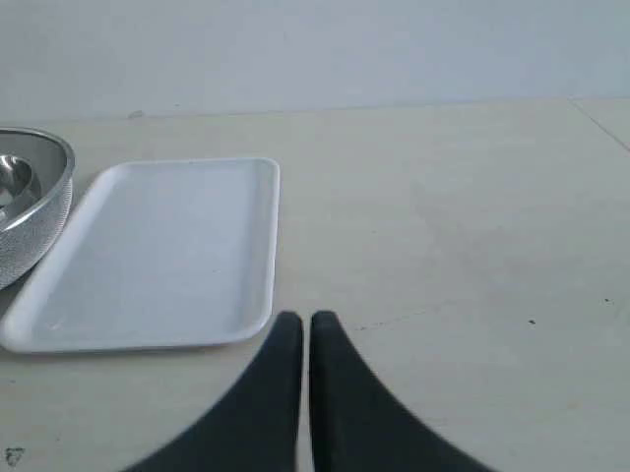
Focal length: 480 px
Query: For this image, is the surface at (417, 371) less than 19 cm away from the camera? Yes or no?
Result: No
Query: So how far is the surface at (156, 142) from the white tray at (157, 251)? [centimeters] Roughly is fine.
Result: Approximately 23 cm
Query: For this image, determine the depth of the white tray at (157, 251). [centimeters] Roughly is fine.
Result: Approximately 44 cm
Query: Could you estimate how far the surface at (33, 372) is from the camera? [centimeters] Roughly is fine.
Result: Approximately 34 cm
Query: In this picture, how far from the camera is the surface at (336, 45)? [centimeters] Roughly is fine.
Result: Approximately 62 cm
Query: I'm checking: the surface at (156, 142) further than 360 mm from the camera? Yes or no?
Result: Yes
